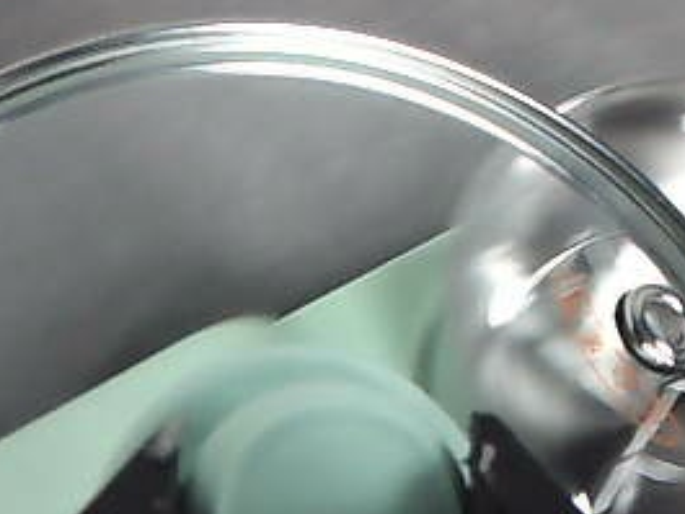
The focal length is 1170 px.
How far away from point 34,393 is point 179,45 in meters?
0.293

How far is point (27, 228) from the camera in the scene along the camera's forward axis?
1.562 feet

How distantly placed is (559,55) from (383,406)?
443 mm

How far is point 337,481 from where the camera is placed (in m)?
0.109

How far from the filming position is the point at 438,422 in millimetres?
114

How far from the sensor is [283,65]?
0.602 feet

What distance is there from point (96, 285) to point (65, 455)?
12.7 centimetres

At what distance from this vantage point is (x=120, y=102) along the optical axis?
50.6 centimetres

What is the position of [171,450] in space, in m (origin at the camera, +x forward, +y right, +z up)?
(0.116, -0.017, -0.019)

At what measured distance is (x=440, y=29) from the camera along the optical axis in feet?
1.750

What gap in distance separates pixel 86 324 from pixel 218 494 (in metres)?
0.361

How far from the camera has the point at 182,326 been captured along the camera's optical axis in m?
0.460

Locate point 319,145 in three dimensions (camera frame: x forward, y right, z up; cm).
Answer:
(50.2, -1.0, 4.8)

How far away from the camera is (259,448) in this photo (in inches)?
4.32

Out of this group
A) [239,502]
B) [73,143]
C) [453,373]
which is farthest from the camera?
[73,143]

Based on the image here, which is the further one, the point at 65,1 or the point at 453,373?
the point at 65,1

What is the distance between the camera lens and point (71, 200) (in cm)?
48.3

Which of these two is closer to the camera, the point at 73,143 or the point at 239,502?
the point at 239,502

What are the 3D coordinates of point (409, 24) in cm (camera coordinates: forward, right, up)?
(53.4, 3.1, 10.7)

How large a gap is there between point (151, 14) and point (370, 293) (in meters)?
0.197

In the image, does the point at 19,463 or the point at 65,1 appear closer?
the point at 19,463

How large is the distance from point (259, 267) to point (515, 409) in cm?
17.9

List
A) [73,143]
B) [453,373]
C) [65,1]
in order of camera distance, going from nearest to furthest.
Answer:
1. [453,373]
2. [73,143]
3. [65,1]
